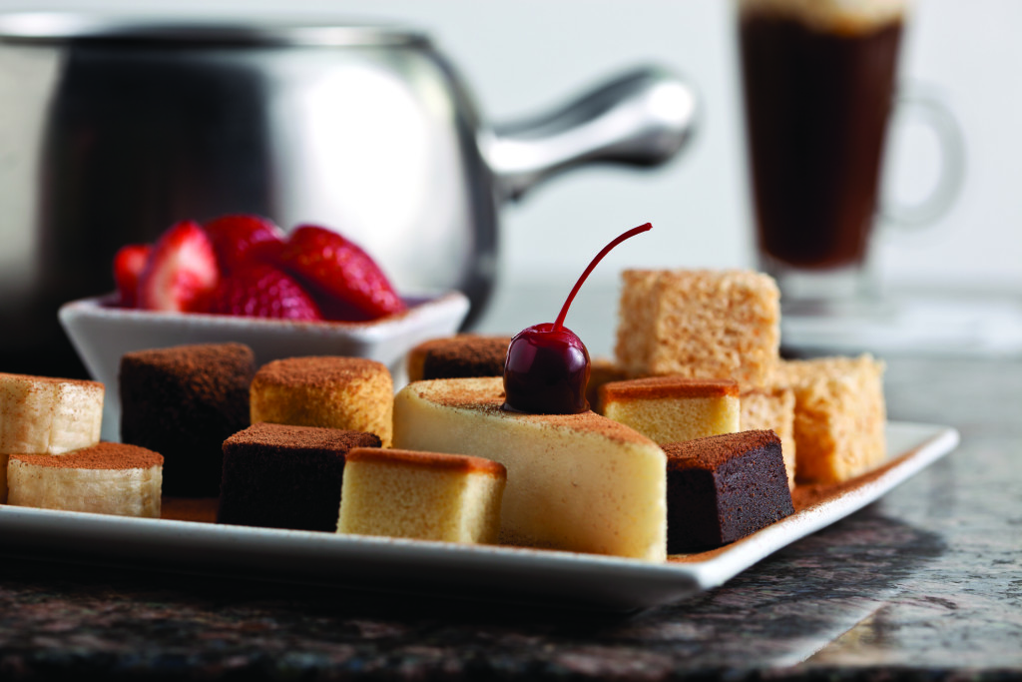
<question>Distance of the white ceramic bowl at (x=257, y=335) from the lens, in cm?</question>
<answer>56.1</answer>
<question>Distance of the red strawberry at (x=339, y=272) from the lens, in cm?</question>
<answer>59.2</answer>
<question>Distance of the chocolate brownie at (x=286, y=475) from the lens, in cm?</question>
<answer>46.5</answer>
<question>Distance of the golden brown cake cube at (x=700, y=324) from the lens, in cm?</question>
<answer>55.3</answer>
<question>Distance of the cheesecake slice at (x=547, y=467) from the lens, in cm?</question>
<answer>45.8</answer>
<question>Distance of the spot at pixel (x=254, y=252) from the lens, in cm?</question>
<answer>60.4</answer>
